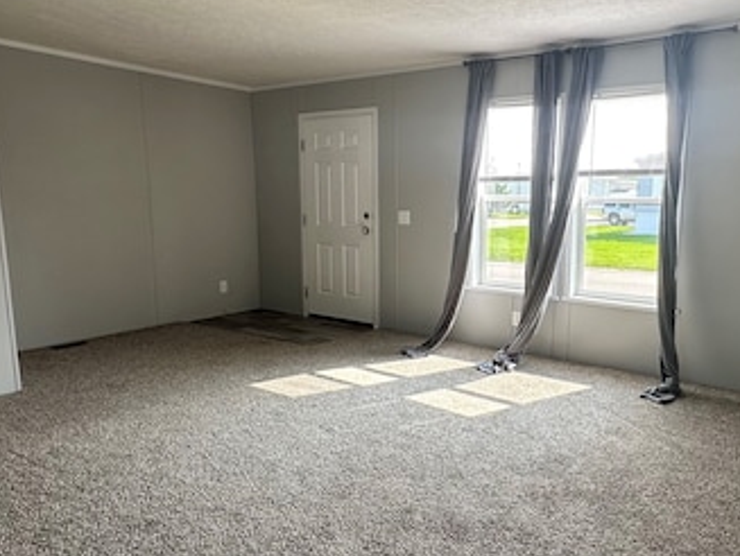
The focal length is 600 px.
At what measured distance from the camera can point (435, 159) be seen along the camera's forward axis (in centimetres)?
516

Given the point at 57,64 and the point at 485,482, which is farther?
the point at 57,64

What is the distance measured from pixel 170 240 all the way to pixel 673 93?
15.2ft

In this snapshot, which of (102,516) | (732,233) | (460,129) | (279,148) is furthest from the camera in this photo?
(279,148)

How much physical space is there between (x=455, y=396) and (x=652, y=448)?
4.26 feet

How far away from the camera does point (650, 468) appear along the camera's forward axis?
2747mm

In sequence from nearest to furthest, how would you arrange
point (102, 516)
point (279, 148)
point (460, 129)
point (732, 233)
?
point (102, 516), point (732, 233), point (460, 129), point (279, 148)

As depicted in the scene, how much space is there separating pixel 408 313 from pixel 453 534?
337 centimetres

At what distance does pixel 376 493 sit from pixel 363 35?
3.04 m

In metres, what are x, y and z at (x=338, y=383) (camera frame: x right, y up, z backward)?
(-0.19, -0.74, -4.25)

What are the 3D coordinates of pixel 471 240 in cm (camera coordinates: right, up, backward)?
(88, 31, -495)

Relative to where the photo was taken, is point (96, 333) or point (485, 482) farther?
point (96, 333)

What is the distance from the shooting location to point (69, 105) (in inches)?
209

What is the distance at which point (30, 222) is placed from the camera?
5208mm

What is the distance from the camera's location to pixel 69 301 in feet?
18.0

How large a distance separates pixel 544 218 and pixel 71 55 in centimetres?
402

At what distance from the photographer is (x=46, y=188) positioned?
526 centimetres

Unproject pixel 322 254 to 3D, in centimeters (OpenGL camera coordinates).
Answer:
(-43, 23, -619)

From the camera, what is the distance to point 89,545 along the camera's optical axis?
237 centimetres

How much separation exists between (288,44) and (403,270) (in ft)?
7.00

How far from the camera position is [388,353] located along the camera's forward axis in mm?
4967

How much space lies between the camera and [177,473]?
294cm
